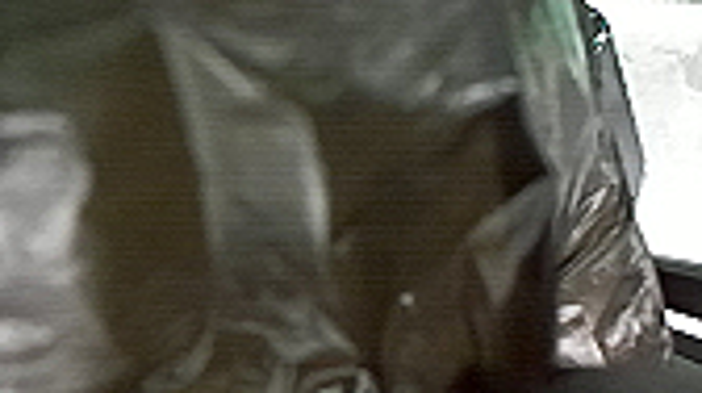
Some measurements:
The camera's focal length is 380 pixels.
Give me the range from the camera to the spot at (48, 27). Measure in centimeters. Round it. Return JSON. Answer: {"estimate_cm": 9}
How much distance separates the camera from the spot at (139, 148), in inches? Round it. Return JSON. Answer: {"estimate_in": 4}
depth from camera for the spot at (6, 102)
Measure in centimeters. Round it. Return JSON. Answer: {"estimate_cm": 9}
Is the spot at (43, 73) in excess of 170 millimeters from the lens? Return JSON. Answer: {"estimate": false}
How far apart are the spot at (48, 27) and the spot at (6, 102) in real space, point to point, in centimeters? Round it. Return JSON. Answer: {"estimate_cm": 2}
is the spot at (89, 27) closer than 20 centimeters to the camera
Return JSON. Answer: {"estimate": true}
